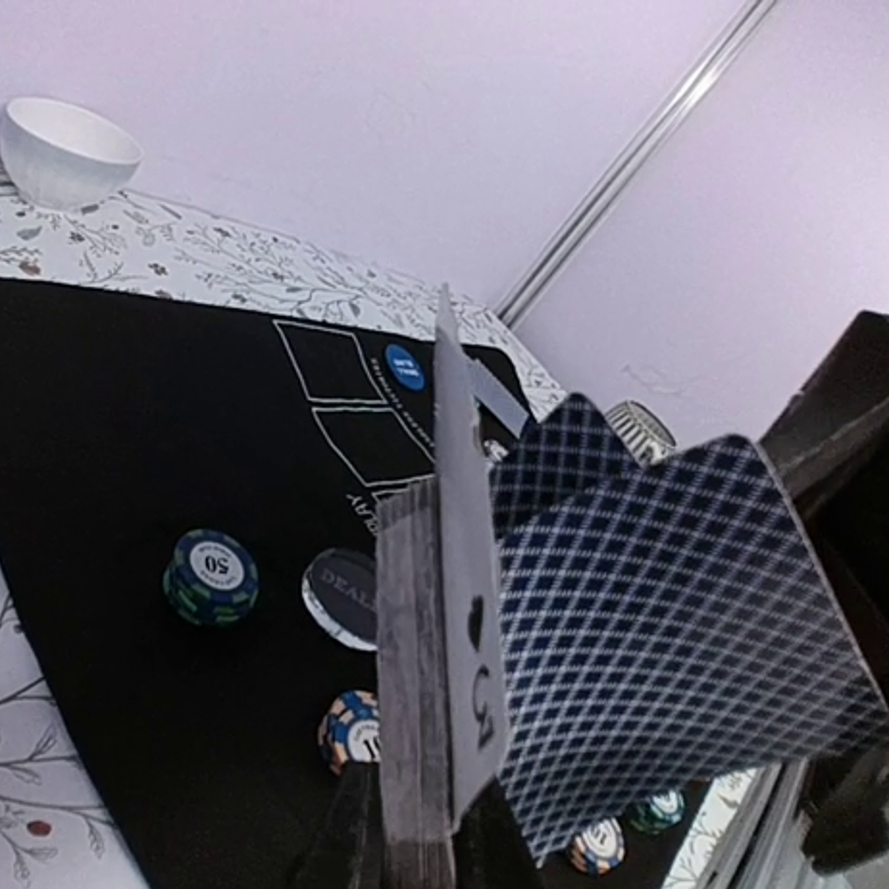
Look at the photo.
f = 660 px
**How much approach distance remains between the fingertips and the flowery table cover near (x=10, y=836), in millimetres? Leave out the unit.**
27

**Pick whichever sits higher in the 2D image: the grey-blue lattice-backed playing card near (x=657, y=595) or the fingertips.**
the grey-blue lattice-backed playing card near (x=657, y=595)

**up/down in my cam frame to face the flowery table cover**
down

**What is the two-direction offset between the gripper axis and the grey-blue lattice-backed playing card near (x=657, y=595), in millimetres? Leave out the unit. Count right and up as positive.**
(38, 25)

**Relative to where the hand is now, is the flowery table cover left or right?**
left

